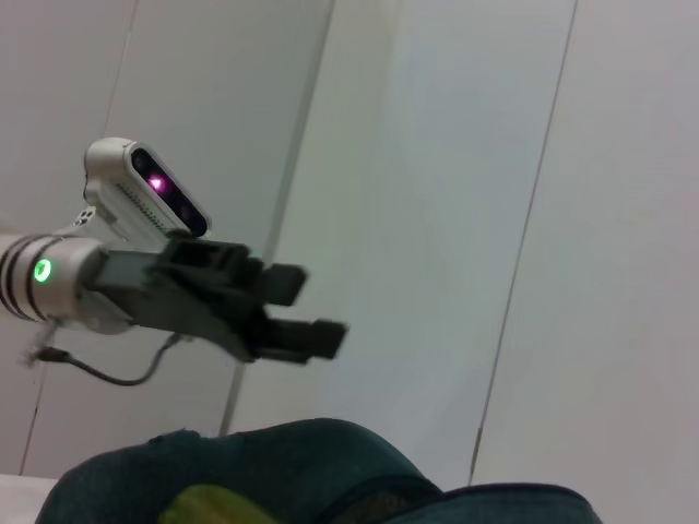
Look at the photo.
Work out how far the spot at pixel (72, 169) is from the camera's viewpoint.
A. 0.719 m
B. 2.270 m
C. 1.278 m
C
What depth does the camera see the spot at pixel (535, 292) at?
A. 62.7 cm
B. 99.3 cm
A
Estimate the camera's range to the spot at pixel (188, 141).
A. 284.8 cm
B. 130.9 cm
B
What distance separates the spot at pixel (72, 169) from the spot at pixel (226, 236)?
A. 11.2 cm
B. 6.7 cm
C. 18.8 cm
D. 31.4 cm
D
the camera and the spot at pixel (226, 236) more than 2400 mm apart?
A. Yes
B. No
B
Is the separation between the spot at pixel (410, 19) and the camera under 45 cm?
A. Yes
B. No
B
